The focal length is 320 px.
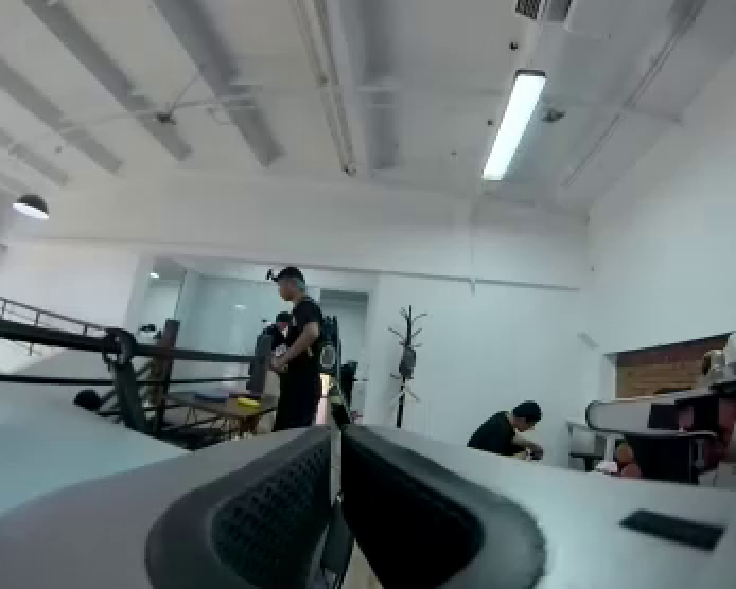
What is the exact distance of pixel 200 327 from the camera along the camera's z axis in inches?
205.57

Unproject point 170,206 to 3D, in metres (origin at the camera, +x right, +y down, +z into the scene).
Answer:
(-2.928, -1.293, 4.116)

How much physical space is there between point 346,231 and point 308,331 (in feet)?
6.578

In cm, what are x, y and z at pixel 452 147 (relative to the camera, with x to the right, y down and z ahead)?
(94.7, -158.0, 323.7)

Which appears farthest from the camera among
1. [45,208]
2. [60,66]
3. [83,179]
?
[83,179]

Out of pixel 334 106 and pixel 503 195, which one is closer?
pixel 334 106

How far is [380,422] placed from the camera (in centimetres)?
317.8

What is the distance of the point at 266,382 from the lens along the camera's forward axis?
3719mm

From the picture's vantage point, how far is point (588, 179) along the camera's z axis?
118.18 inches

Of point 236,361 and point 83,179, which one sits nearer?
point 236,361

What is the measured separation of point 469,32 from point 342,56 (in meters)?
1.000

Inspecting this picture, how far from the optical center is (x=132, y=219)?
412.2 cm

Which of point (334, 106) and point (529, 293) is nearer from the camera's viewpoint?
point (334, 106)

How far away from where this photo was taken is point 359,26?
200.3 centimetres

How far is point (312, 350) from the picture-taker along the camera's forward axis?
205.3 cm

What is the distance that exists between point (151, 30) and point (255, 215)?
245.3 cm

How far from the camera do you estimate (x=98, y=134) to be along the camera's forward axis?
3412 mm

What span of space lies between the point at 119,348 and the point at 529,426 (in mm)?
2973

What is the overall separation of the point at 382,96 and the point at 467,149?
1.121 metres

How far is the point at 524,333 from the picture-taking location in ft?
10.750

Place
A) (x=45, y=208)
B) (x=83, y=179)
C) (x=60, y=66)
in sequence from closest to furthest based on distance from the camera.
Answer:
1. (x=60, y=66)
2. (x=45, y=208)
3. (x=83, y=179)

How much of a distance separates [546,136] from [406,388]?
9.165ft

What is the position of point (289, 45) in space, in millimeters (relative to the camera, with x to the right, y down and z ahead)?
(-643, -2188, 2274)
